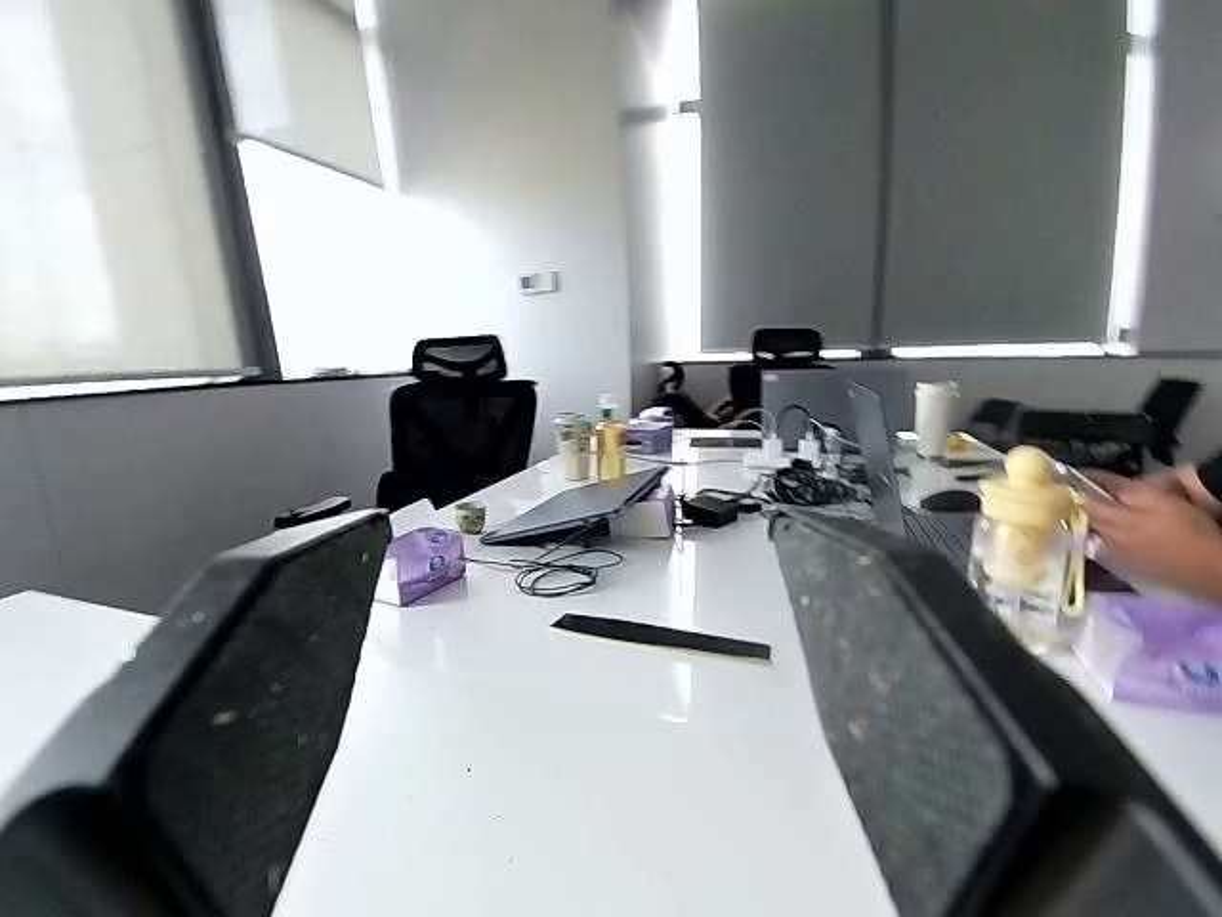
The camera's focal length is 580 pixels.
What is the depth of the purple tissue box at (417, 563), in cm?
70.0
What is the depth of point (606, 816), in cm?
36.4
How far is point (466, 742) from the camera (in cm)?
43.6
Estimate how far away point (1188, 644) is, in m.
0.47
